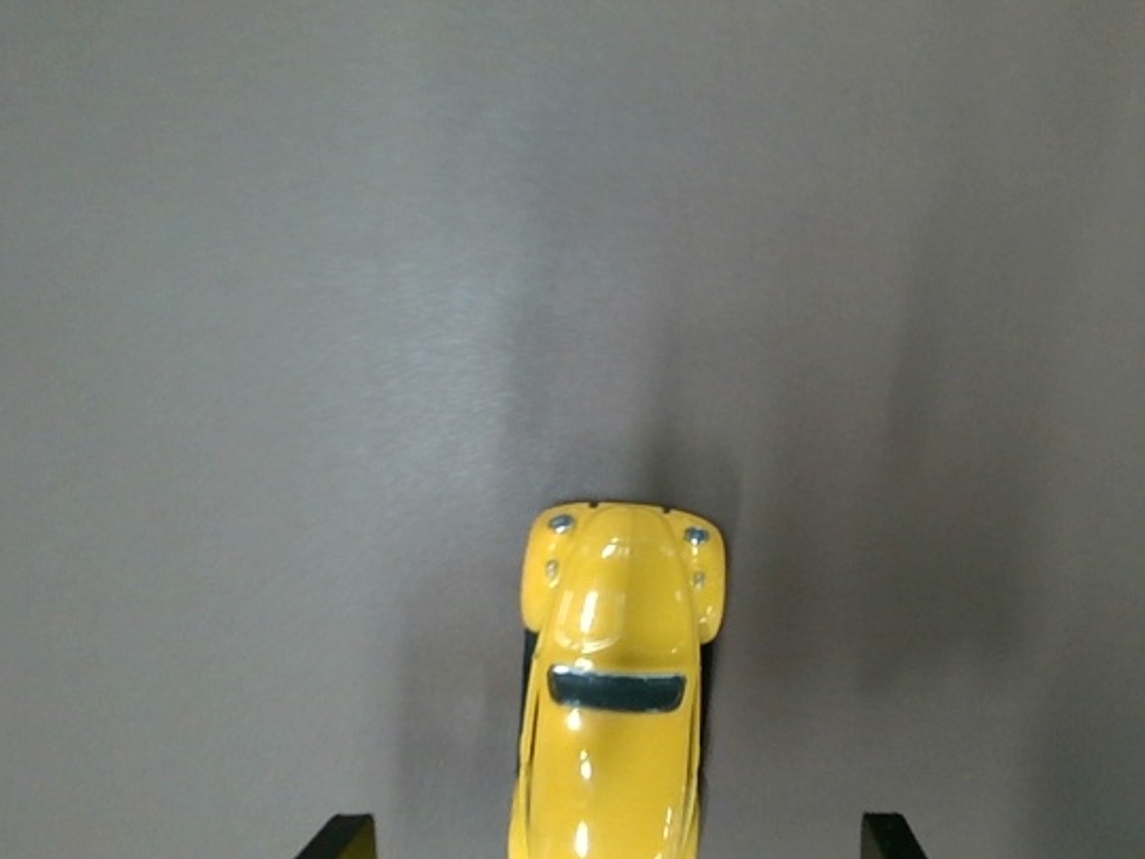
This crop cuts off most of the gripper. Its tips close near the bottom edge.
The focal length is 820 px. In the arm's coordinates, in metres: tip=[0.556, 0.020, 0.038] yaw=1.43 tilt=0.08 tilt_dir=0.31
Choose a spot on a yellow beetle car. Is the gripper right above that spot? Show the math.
Yellow beetle car: pixel (626, 577)
Going straight down, the gripper lands at: (622, 789)
Gap right in the image ≈ 0.002 m
Gap up in the image ≈ 0.046 m
Image right, in the arm's axes = (cos(yaw), sin(yaw)) = (cos(1.43), sin(1.43)) = (0.140, 0.990)
Image up, in the arm's axes = (-sin(yaw), cos(yaw)) = (-0.990, 0.140)
Move = gap right * image right + gap up * image up = 0.002 * (0.140, 0.990) + 0.046 * (-0.990, 0.140) = (-0.045, 0.008) m
Target = tip + move = (0.556, 0.020) + (-0.045, 0.008) = (0.511, 0.028) m
Distance to move = sqrt((-0.045)^2 + 0.008^2) = 0.046 m
Lined up (within 0.02 m)? 0.046 >= 0.02, so no
